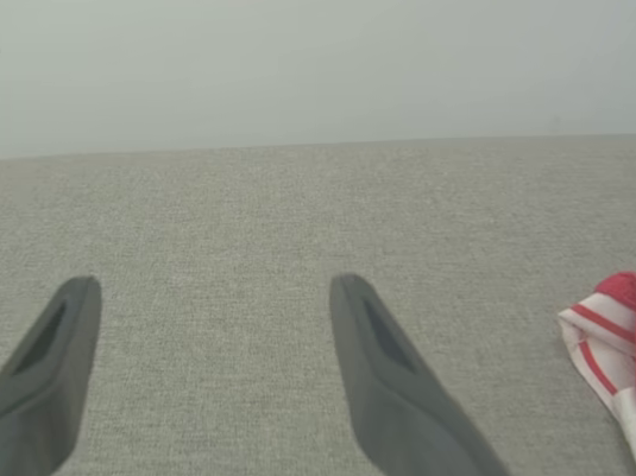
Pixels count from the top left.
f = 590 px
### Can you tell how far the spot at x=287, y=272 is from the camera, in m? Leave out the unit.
0.306

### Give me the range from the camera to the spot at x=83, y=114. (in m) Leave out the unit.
0.620

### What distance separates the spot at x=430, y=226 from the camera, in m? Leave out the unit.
0.343

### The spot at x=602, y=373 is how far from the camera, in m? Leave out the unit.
0.245

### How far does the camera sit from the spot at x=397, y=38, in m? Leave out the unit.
0.597

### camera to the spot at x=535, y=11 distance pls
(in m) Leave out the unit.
0.591

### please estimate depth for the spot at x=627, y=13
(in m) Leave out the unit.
0.597

